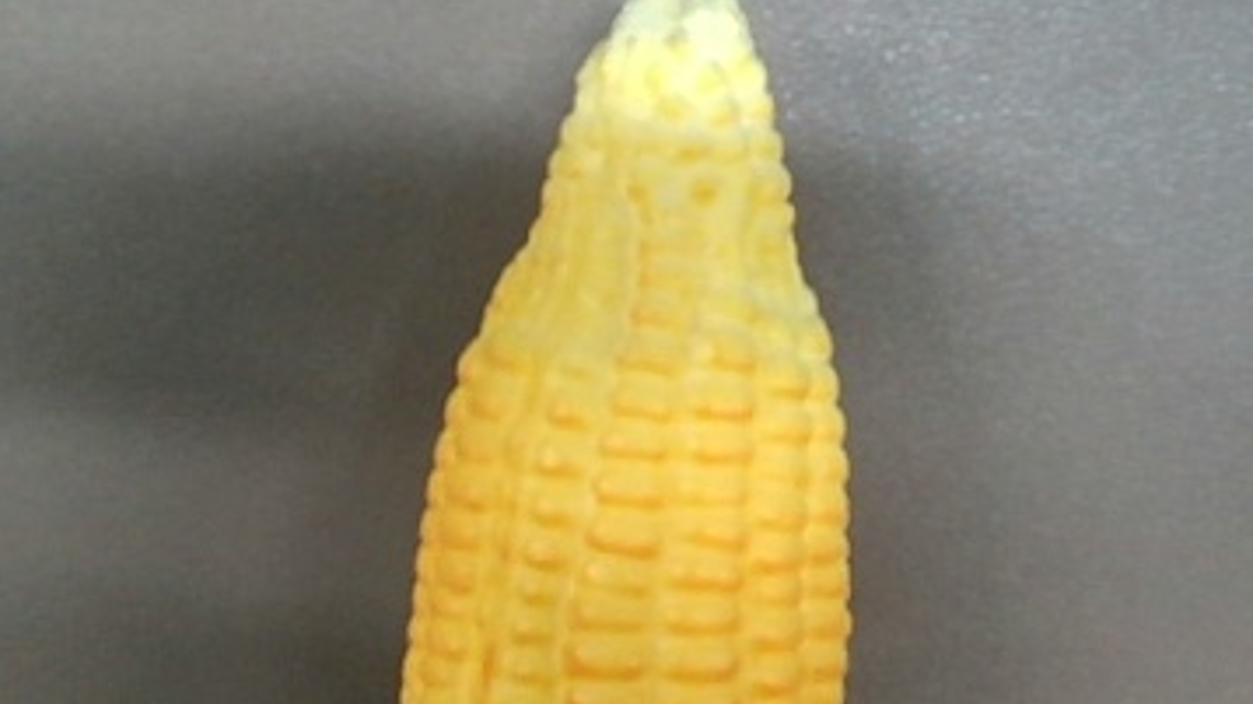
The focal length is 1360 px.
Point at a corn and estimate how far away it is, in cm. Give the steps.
Pixel: (621, 684)
Opposite edges: (422, 551), (845, 604)
Size in the image = √((845 - 422)² + (604 - 551)²) = 426 px
Physical size ≈ 4.0 cm
Depth = focal length × physical size / size in the image = 1360 × 4.0 / 426 = 12.8 cm
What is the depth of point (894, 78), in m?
0.144
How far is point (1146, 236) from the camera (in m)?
0.146
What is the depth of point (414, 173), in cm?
14.5
